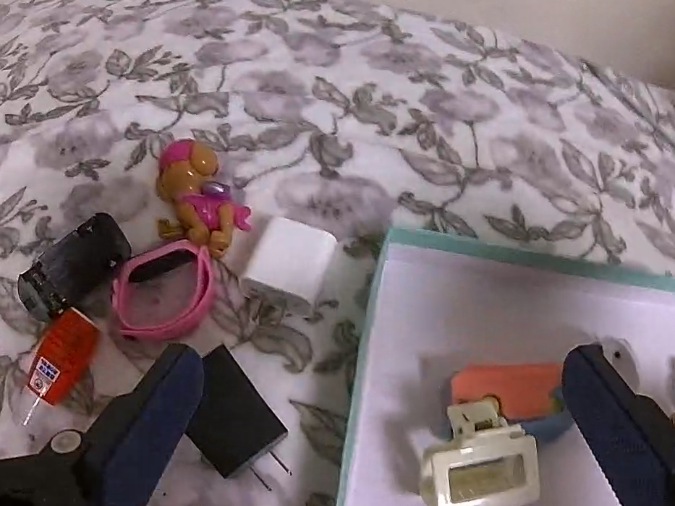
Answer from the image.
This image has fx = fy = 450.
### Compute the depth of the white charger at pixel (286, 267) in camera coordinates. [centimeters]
approx. 22.9 centimeters

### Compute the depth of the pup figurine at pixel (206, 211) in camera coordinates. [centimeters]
approx. 24.5 centimeters

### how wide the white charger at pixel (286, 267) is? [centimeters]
approx. 4.0 centimeters

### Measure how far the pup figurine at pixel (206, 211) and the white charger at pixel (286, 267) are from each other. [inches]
approx. 2.5 inches

